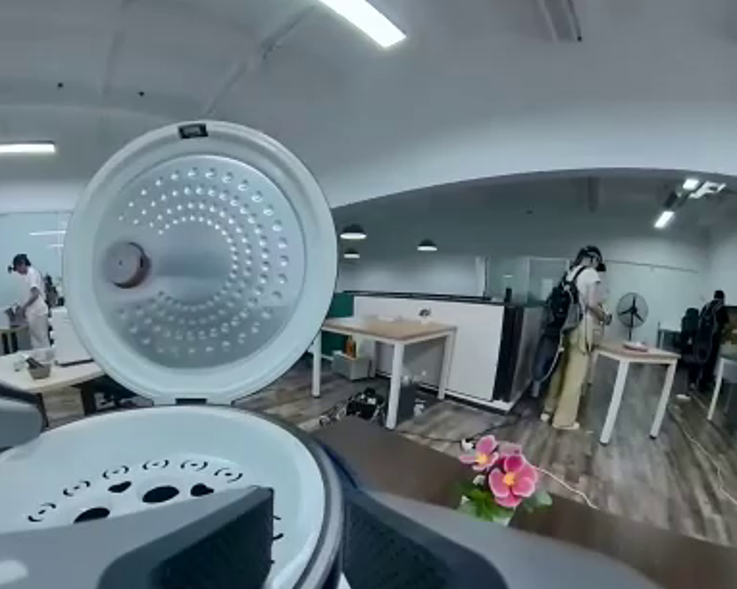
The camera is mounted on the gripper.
The estimated depth of the spot at 330,160 from the camera is 3.86 m.
The spot at 524,520 appears at a camera distance of 0.34 m.
The nearer to the camera, of the spot at 562,310 and the spot at 151,307, is the spot at 151,307.
The distance from the spot at 562,310 to the spot at 330,160 is 3.24 m.
Measured from the camera, the spot at 564,345 is 2.27 m away.
The spot at 578,289 sits 2.16 m from the camera.
The spot at 310,420 sits 2.12 m from the camera.
